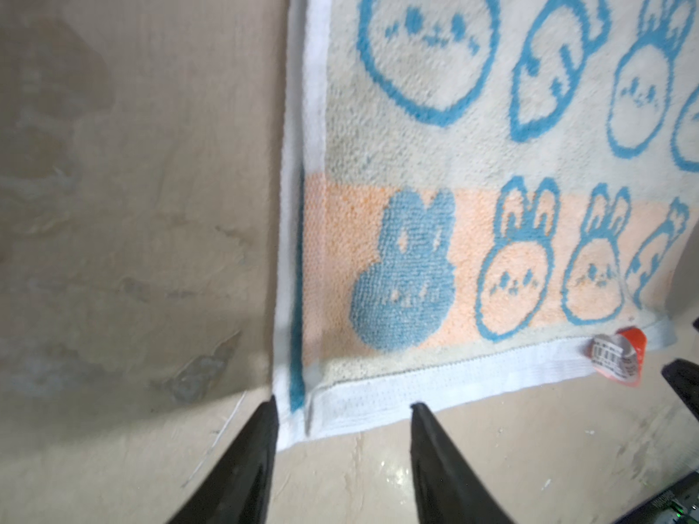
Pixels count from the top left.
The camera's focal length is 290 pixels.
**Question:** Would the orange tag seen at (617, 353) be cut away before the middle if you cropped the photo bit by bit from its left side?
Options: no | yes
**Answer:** no

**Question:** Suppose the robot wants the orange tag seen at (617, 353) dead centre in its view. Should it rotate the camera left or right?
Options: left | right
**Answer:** right

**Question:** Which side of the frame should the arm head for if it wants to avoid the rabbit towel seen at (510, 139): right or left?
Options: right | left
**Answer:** left

